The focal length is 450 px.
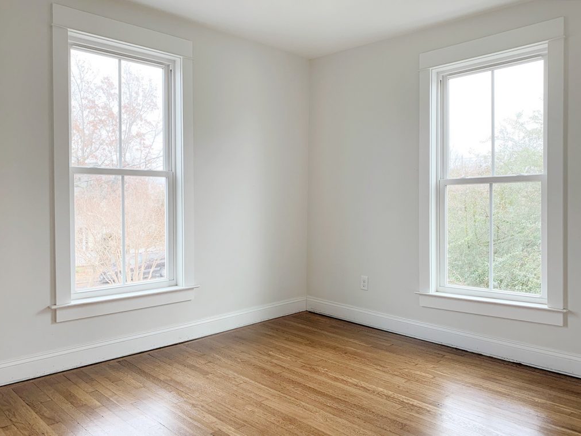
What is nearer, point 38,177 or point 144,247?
point 38,177

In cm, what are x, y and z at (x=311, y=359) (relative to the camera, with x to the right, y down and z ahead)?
(15, 102, 320)

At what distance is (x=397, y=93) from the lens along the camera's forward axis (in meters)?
3.82

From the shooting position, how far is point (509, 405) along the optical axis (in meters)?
2.46

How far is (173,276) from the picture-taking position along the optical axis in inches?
141

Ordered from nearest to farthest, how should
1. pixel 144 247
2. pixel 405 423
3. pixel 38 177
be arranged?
pixel 405 423 < pixel 38 177 < pixel 144 247

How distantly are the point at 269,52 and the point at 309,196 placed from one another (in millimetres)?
1442

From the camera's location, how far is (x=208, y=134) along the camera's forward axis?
145 inches

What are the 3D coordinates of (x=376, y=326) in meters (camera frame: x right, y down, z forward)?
(0.77, 0.97, 3.99)

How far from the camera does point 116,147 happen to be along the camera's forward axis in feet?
10.6

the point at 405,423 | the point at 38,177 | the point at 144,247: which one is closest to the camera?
the point at 405,423

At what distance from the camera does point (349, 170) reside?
4.20m

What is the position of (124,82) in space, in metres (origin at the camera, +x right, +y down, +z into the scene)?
(-1.22, -1.00, 3.27)

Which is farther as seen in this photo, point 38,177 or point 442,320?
point 442,320

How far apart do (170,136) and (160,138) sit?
8cm

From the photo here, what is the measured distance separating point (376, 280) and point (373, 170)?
99cm

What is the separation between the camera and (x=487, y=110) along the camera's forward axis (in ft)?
11.1

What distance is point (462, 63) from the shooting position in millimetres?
3426

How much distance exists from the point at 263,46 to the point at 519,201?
256 cm

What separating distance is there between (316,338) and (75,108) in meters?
2.51

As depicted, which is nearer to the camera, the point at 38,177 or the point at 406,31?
the point at 38,177

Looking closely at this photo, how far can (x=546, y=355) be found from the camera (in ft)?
9.86

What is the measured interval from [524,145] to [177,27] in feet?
9.00
